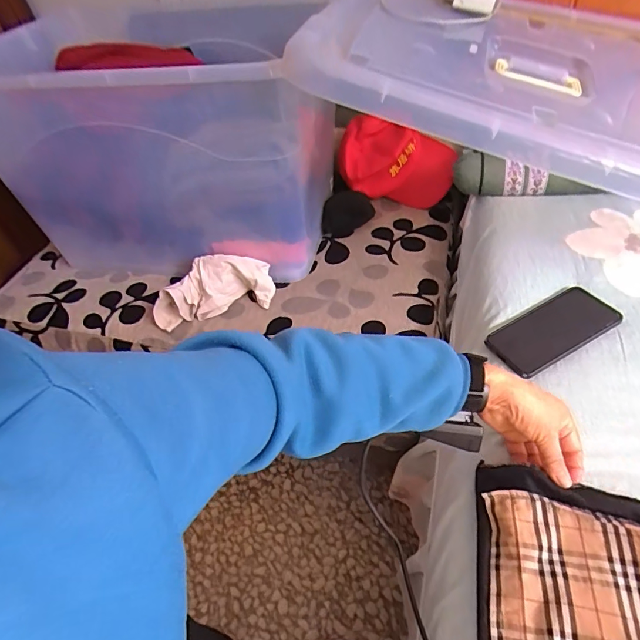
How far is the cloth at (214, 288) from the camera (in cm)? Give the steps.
Opposite edges: (153, 308), (272, 280)
Physical span: about 22.1 cm
Span in the image = sqrt((272 - 153)^2 + (308 - 280)^2) = 122 px
Focal length: about 430 px
Distance from the camera = focal length * physical span / span in the image = 430 * 22.1 / 122 = 77.9 cm
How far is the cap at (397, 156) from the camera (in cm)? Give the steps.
Opposite edges: (339, 146), (452, 184)
Physical span: about 26.2 cm
Span in the image = sqrt((452 - 339)^2 + (184 - 146)^2) = 119 px
Distance from the camera = focal length * physical span / span in the image = 430 * 26.2 / 119 = 94.7 cm
